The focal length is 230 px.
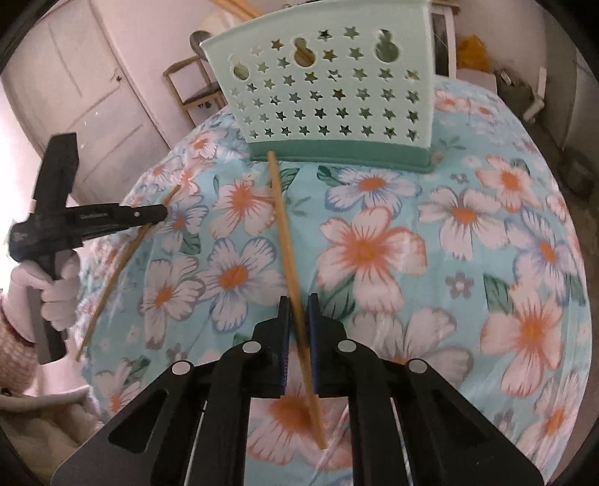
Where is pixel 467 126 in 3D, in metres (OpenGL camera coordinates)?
(0.180, 0.127, -0.168)

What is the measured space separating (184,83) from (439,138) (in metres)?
1.778

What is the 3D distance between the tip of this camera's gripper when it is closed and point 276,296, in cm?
1.5

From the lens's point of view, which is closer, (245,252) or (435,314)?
(435,314)

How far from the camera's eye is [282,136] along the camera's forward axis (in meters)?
0.197

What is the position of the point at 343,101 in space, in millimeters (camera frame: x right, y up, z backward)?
(35, 110, -146)

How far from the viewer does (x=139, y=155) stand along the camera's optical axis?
139.1cm

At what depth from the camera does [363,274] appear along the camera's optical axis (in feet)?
0.412

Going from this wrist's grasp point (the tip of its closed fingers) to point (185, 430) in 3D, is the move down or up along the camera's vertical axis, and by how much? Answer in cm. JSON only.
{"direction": "down", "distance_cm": 1.8}

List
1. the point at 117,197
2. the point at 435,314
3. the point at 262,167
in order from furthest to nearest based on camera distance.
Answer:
1. the point at 117,197
2. the point at 262,167
3. the point at 435,314

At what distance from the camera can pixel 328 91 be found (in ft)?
0.468

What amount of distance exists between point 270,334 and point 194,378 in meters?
0.036

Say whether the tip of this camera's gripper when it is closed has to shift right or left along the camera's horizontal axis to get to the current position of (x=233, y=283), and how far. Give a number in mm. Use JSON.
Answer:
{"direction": "left", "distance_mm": 41}

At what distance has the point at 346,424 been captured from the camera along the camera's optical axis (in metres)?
0.083

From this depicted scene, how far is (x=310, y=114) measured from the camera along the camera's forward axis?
0.167 m

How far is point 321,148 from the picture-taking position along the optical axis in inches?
7.47

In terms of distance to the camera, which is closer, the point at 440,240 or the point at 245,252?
the point at 440,240

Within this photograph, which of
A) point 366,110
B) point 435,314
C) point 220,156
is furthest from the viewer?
point 220,156

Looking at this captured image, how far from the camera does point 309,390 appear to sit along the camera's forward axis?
9.7cm

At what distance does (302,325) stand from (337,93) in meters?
0.159

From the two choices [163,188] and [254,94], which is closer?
[254,94]

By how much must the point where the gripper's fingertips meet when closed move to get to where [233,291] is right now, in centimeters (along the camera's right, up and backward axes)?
(-4.0, 0.9, -1.0)

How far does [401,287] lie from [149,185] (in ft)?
1.012

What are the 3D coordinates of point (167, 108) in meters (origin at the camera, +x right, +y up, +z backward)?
(-0.929, 1.001, -1.249)

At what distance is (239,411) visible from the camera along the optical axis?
48 millimetres

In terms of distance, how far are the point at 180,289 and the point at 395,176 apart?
18.2 centimetres

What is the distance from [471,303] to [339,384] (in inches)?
3.46
